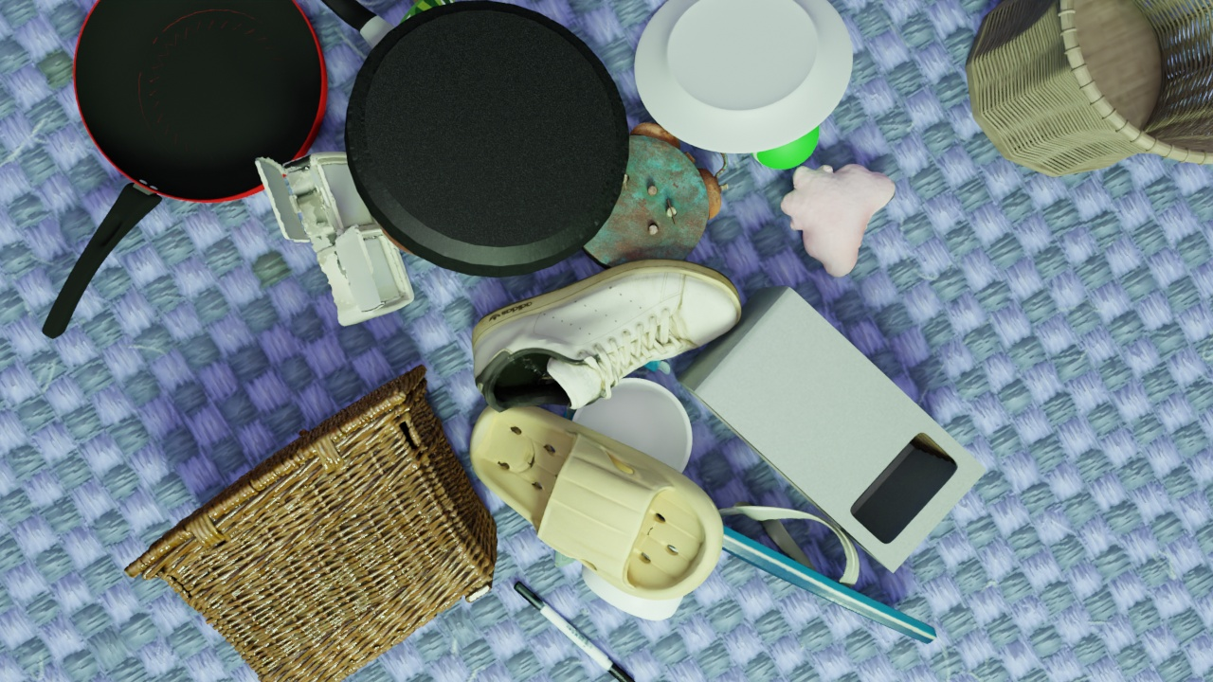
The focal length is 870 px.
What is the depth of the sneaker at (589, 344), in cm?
73.5
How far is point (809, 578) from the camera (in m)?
0.743
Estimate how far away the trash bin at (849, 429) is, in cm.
76.2
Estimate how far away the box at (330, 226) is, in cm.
70.6
